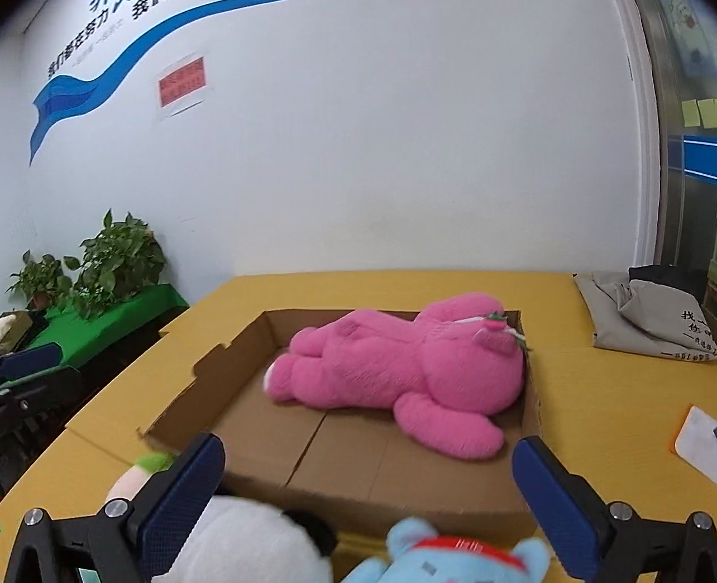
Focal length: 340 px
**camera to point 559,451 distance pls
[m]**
0.331 meters

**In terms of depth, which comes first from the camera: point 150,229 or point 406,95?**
point 406,95

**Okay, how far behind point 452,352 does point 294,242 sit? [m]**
0.680 meters

